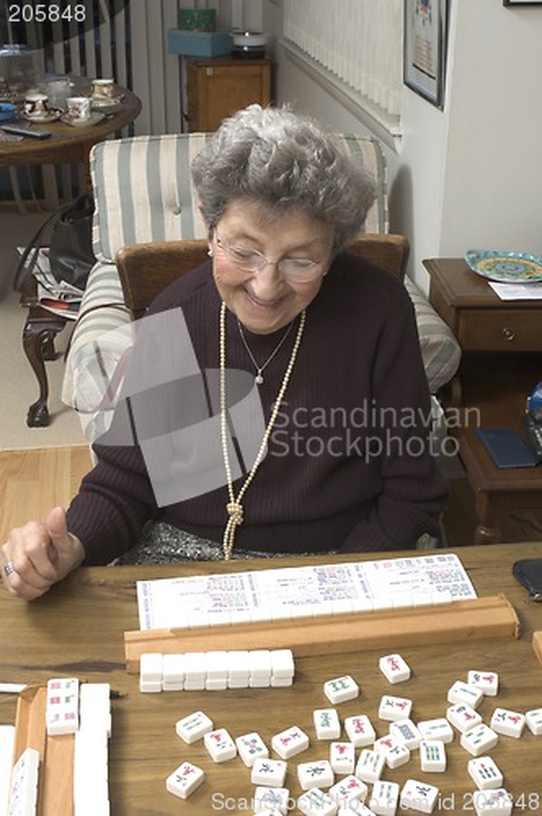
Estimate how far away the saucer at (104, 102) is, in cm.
429.7
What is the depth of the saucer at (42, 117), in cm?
405.5
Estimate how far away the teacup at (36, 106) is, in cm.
410.2
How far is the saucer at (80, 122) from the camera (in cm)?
402.7
